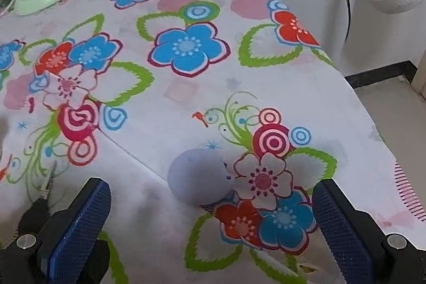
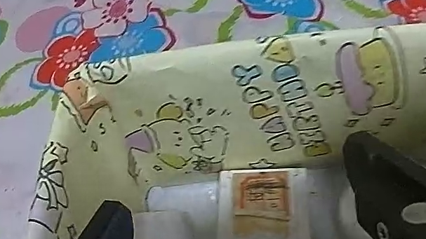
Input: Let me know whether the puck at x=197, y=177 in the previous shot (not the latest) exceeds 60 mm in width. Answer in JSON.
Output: {"result": false}
